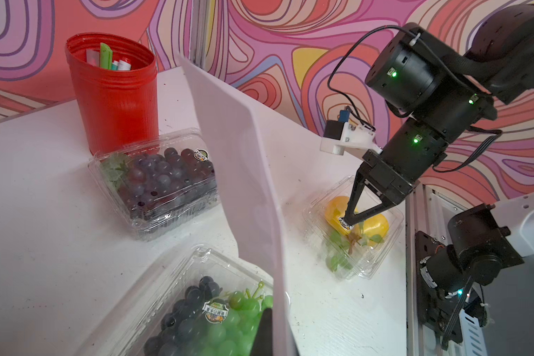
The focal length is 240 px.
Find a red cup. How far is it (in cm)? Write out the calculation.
Position in the image: (116, 99)
Endpoints: (76, 97), (156, 78)
Size in pixels = √((156 − 76)² + (97 − 78)²) = 82 px
True size ≈ 10.9 cm
Depth = focal length × true size ÷ size in pixels = 240 × 10.9 ÷ 82 = 31.9 cm
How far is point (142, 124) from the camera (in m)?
0.368
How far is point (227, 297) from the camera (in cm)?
26.7
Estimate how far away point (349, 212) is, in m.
0.363
